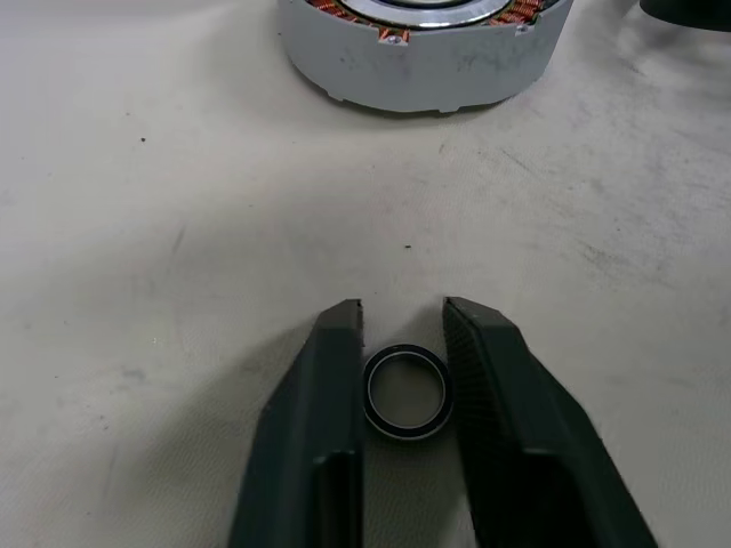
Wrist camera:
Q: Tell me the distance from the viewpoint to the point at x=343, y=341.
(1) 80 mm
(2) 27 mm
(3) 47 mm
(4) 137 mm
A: (1) 80 mm
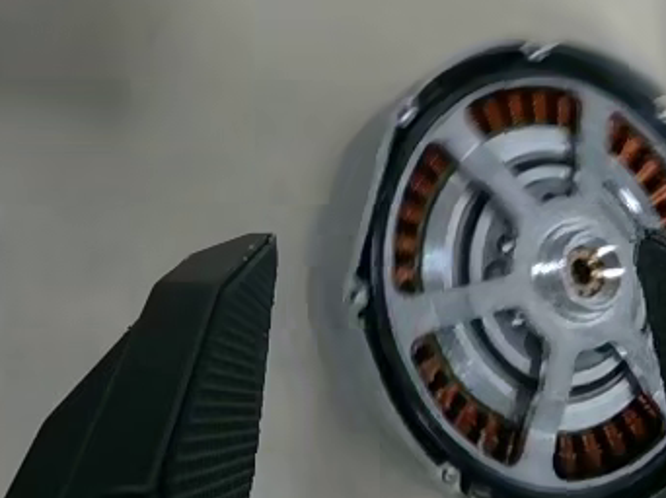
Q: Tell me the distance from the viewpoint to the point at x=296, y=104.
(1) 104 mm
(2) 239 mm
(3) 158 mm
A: (3) 158 mm
